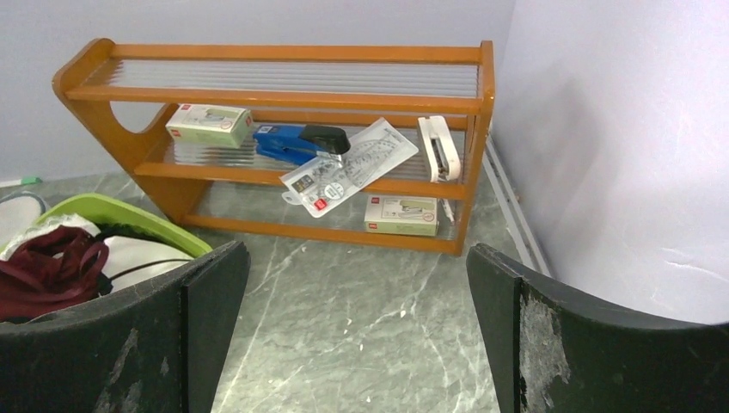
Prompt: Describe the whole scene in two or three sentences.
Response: A low wooden rack with clear ribbed shelves stands on a grey-green marbled floor near pale walls, holding small boxes, a blue and black stapler, a flat clear package and a white device. A green tub with dark red and white cloth in it sits to the left. Two black gripper fingers reach in from the bottom corners.

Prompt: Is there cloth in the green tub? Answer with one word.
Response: Yes

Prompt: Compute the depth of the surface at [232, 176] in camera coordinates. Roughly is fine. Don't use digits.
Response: fifty-two centimetres

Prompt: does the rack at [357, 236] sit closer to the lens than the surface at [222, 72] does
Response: no

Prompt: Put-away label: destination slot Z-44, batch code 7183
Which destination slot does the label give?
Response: Slot Z-44

